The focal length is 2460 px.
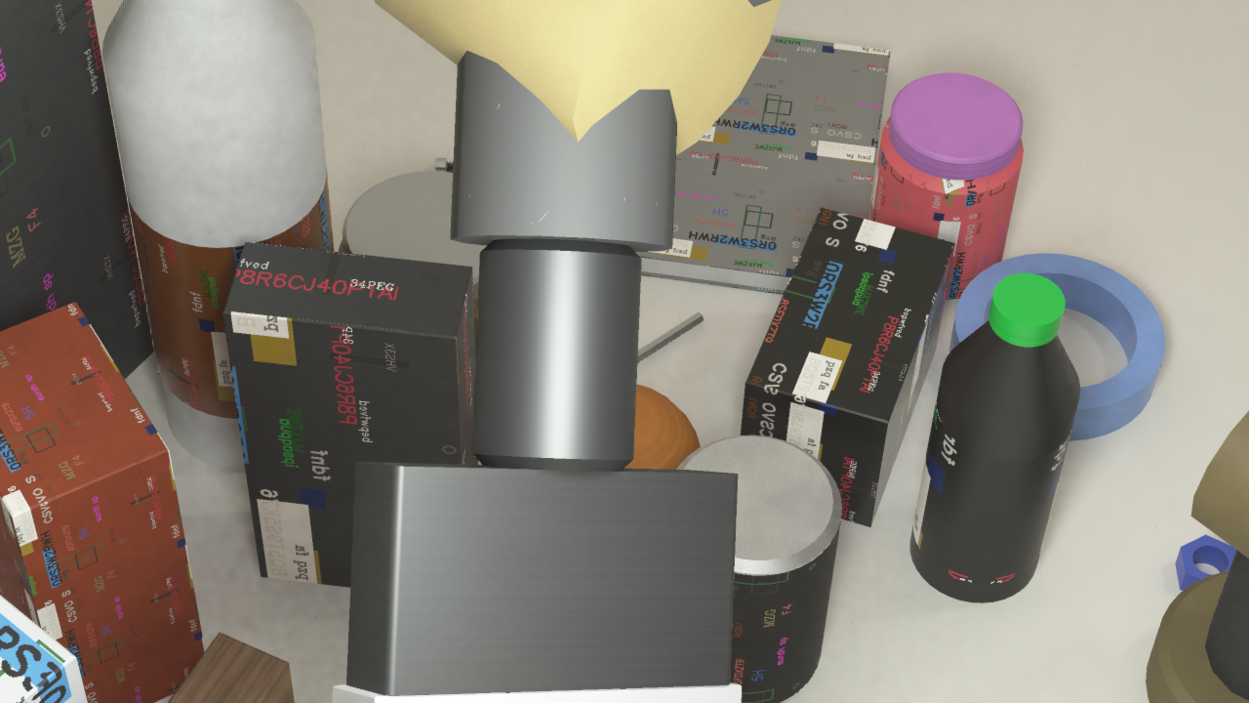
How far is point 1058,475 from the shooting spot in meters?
1.087

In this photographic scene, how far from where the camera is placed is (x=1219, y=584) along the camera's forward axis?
1102 mm

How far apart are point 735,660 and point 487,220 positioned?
48.2cm

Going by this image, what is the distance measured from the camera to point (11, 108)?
3.399ft

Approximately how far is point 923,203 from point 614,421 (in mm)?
609

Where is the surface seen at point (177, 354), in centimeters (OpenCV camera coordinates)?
(-20.4, 0.2, 112.4)

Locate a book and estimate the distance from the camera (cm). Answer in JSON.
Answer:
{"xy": [776, 166], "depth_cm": 130.1}

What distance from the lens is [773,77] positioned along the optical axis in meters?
1.347

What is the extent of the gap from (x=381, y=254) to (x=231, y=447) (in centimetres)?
12.0

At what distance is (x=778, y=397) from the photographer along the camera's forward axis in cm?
111.7

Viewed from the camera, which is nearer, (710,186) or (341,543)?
(341,543)

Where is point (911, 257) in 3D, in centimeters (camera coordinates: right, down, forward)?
(13.7, -4.5, 117.1)

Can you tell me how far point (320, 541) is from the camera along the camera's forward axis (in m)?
1.107

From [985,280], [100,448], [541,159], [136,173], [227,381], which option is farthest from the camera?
[985,280]

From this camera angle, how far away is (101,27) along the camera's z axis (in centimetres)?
138.1

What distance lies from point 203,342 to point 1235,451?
17.83 inches

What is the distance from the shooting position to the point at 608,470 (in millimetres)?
624

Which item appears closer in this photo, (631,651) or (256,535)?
(631,651)
